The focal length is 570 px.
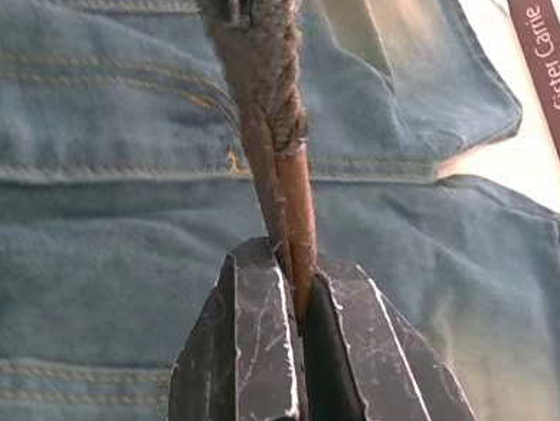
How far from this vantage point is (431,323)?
0.276 metres

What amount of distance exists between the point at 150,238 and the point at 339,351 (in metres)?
0.127

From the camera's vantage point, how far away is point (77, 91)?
185 millimetres

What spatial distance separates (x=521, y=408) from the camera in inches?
12.35

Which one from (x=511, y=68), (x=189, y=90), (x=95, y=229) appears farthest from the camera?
(x=511, y=68)

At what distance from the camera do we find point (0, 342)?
0.481 feet

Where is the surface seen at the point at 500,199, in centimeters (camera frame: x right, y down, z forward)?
(13.7, -0.7, 36.2)

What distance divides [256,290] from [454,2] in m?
0.408

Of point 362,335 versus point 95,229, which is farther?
point 95,229

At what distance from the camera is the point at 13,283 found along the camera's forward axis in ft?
0.498

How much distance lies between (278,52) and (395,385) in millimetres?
45

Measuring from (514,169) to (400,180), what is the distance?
168 mm

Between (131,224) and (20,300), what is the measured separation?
4.3 cm

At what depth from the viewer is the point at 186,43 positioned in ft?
0.743

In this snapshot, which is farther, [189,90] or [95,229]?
[189,90]

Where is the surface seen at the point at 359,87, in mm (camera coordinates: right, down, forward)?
(41, -64, 295)

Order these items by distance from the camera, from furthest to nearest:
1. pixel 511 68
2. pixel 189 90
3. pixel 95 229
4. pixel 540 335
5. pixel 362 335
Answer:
pixel 511 68 > pixel 540 335 > pixel 189 90 > pixel 95 229 > pixel 362 335

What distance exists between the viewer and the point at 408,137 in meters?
0.310

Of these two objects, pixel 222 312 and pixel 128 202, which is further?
pixel 128 202

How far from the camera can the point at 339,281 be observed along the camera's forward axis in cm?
8.0

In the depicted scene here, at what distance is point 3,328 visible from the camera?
148mm

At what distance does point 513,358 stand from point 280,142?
0.289m

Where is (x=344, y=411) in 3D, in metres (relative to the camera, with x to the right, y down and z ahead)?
(0.007, 0.022, 0.064)
